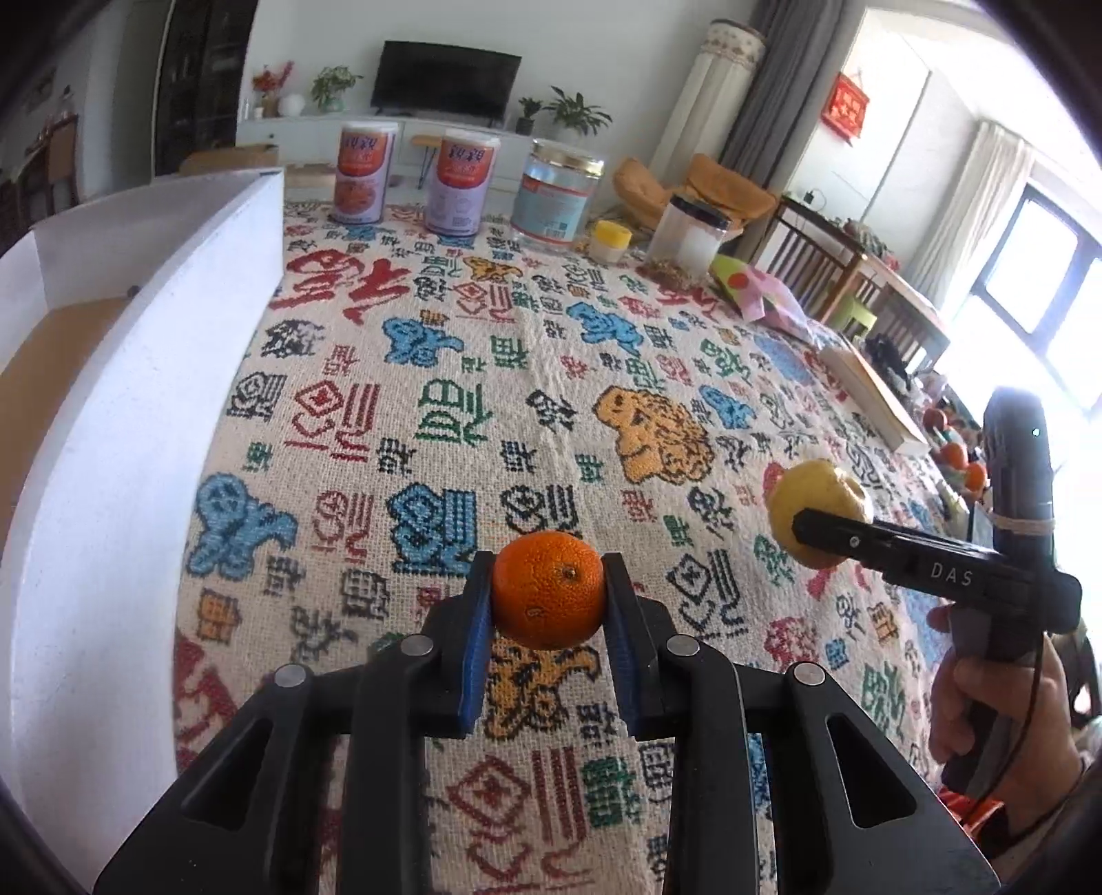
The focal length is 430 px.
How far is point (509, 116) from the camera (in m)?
2.041
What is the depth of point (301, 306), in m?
0.273
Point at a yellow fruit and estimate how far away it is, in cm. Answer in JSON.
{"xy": [817, 482], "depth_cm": 20.4}
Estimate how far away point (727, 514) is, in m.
0.260
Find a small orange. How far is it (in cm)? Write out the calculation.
Location: (549, 576)
Edge pixels: (492, 590), (604, 590)
Apparent span = 604 − 492 = 112 px
Physical span ≈ 2.8 cm
Distance = focal length × physical span / apparent span = 430 × 2.8 / 112 = 10.8 cm
